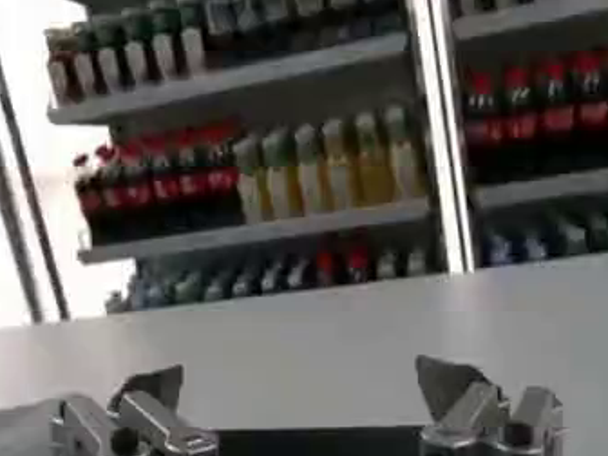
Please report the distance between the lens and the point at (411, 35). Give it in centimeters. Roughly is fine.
118 cm
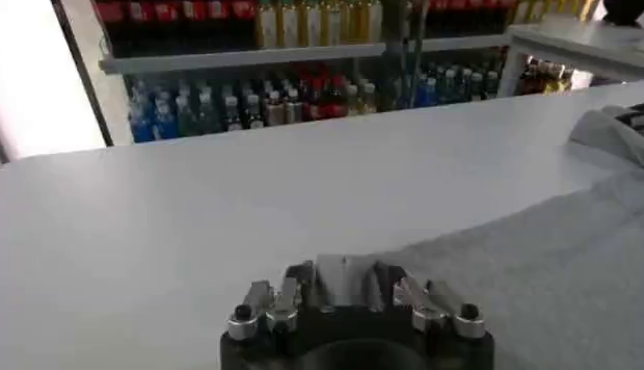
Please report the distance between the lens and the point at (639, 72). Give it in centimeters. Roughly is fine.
83 cm
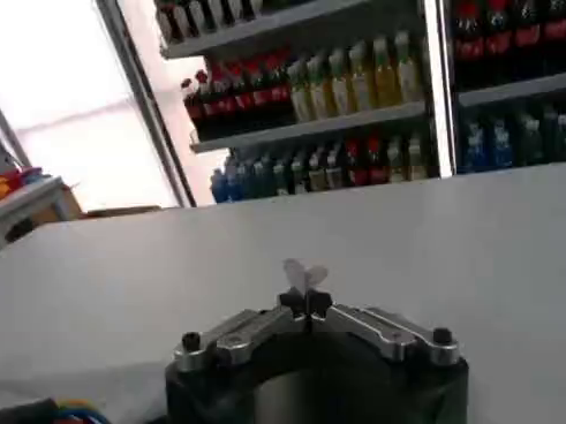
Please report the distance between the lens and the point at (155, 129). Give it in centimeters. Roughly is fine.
232 cm
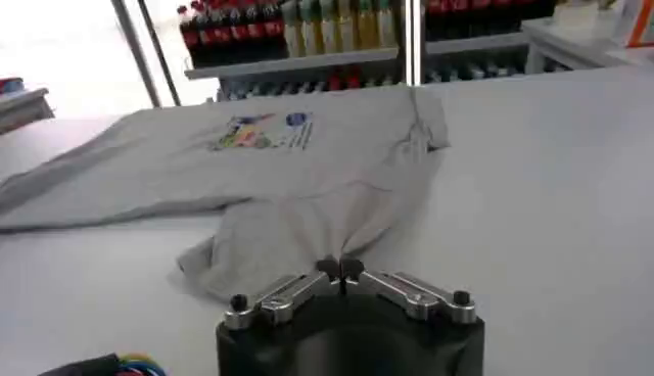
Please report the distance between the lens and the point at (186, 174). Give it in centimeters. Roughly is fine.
42 cm
